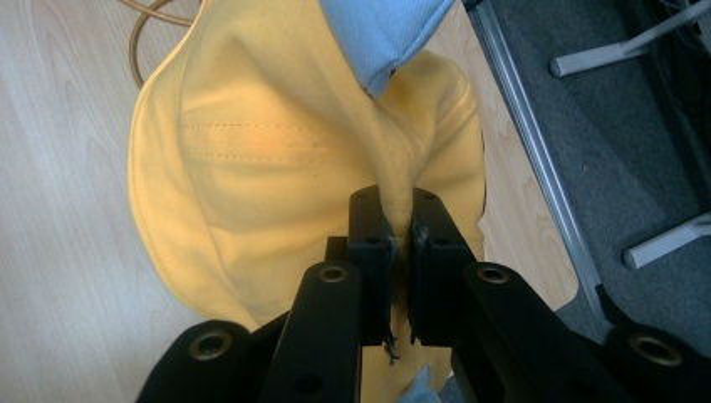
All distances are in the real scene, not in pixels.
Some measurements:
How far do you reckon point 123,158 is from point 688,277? 187 centimeters
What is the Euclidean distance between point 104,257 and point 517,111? 129 centimeters
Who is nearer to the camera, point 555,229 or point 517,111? point 555,229
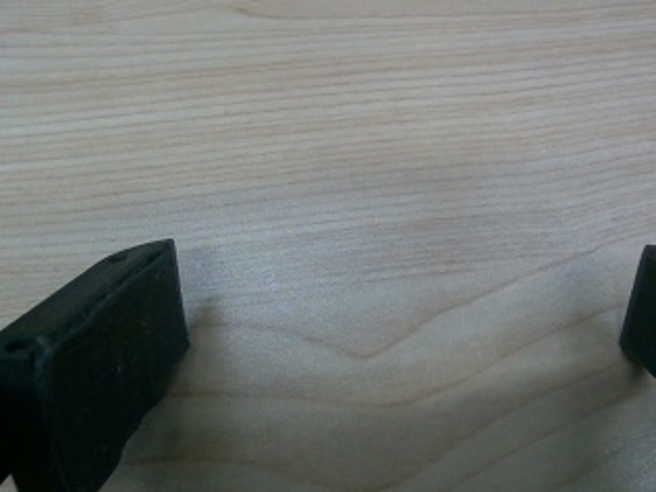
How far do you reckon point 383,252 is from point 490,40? 9 centimeters
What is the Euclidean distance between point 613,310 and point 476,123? 7 centimeters
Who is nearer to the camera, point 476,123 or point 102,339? point 102,339
